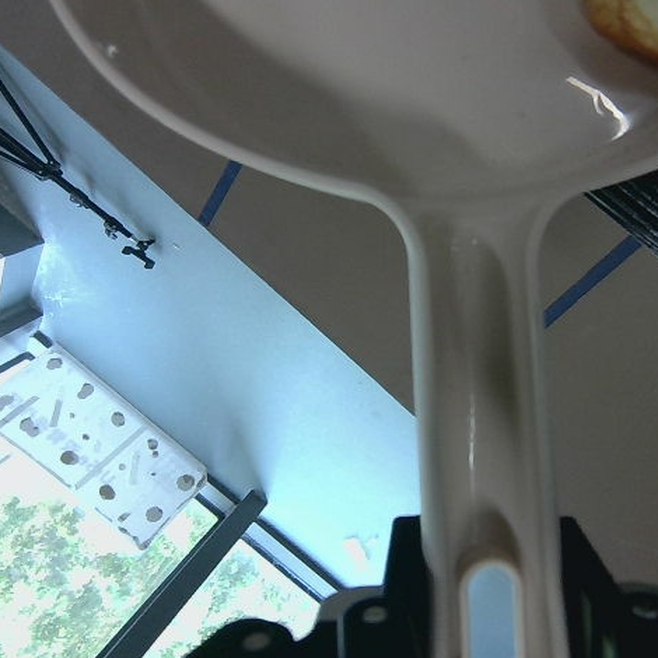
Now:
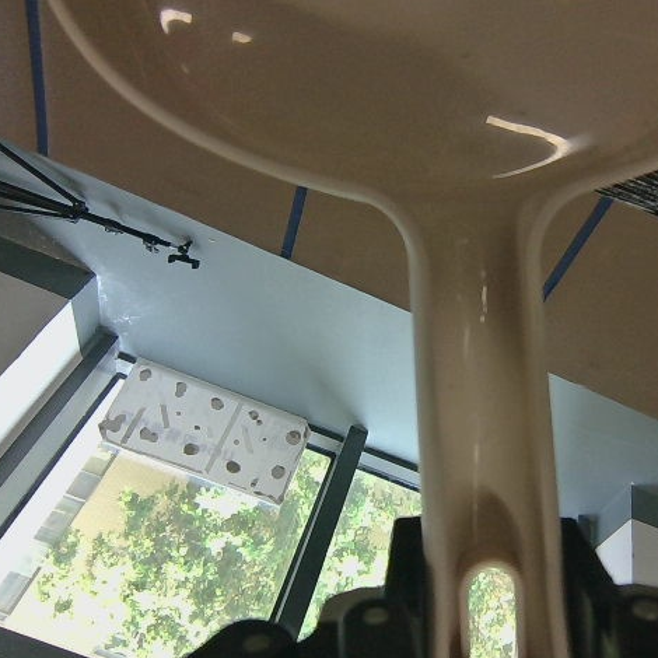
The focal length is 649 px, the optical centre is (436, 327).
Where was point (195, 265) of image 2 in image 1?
[149, 265]
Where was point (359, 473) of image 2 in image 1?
[241, 544]
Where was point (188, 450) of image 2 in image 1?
[66, 457]
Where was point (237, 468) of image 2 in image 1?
[111, 495]
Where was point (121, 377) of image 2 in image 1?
[28, 357]
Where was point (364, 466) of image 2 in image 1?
[250, 539]
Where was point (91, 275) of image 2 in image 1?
[39, 241]
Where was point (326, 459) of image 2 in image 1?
[212, 518]
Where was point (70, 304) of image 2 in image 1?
[3, 261]
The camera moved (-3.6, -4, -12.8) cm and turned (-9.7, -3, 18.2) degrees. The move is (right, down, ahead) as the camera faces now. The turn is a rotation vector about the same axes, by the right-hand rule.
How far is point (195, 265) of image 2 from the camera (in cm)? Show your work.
Match in image 1: (149, 265)
Lens distortion: small
Corrected for the turn = (149, 265) rotated by (9.7, 3, -18.2) degrees = (161, 244)
Parallax in x = 161 − 195 = -34 px
Pixels from centre = 161 − 436 = -275 px
Depth = (focal length × move right − pixels from centre × move ahead) / parallax = (649 × (-3.6) − (-275) × (-12.8)) / (-34) = (-2336.4 − 3520) / (-34) = -5856.4 / (-34) = 172.2 cm
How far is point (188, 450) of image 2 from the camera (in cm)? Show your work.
Match in image 1: (66, 457)
Lens distortion: small
Corrected for the turn = (66, 457) rotated by (9.7, 3, -18.2) degrees = (159, 442)
Parallax in x = 159 − 188 = -29 px
Pixels from centre = 159 − 436 = -277 px
Depth = (focal length × move right − pixels from centre × move ahead) / parallax = (649 × (-3.6) − (-277) × (-12.8)) / (-29) = (-2336.4 − 3545.6) / (-29) = -5882 / (-29) = 202.8 cm
